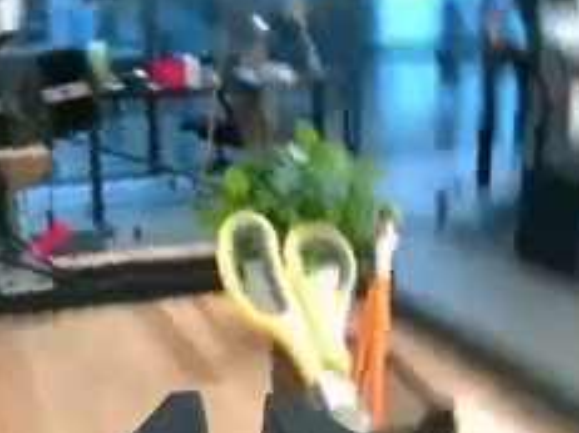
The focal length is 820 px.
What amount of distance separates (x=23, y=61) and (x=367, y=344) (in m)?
0.329

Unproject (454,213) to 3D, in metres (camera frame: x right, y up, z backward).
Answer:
(0.768, 0.002, -4.067)

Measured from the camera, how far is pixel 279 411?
0.100 m

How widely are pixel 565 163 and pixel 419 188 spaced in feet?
2.413

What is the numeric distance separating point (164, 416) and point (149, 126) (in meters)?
3.454

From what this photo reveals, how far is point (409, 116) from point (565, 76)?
0.666 metres

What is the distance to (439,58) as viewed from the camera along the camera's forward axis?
13.041 ft

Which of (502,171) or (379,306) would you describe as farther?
(502,171)

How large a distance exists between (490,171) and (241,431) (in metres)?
3.625

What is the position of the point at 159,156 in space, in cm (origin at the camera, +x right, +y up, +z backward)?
(-56.6, 25.5, -349.8)

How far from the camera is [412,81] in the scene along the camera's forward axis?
12.964ft

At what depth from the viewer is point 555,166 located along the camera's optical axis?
3.516 m

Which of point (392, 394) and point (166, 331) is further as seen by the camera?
point (166, 331)

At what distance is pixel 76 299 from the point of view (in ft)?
2.411

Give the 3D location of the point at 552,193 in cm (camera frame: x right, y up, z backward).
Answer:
(105.0, 8.1, -352.8)

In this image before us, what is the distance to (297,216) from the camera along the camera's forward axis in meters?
0.573

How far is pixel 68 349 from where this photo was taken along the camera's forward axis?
63.6 cm

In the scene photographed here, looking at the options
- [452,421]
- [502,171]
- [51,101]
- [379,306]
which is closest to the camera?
[452,421]

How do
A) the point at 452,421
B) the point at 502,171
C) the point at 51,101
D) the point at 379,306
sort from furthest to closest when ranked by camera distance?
1. the point at 502,171
2. the point at 51,101
3. the point at 379,306
4. the point at 452,421

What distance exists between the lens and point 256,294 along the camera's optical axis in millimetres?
394

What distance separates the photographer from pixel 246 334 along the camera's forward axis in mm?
677

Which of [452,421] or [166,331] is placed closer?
[452,421]

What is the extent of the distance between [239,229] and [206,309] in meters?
0.333
